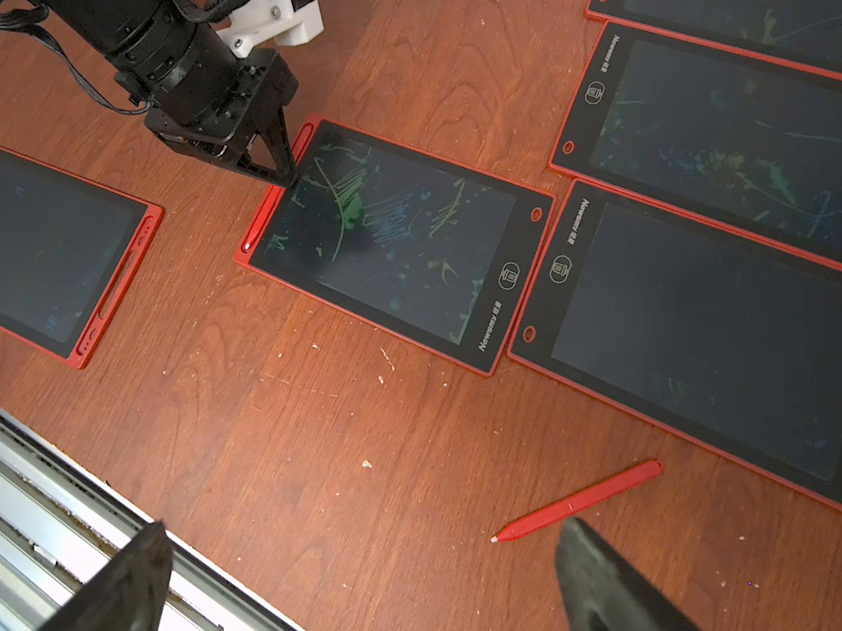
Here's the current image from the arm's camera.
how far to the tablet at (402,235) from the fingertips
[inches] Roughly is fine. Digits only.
10
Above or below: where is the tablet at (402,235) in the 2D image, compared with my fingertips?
above
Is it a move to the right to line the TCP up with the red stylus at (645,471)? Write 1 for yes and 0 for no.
1
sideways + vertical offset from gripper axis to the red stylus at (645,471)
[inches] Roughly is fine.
right by 7, down by 5
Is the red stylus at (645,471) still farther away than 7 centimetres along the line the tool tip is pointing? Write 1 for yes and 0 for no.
1
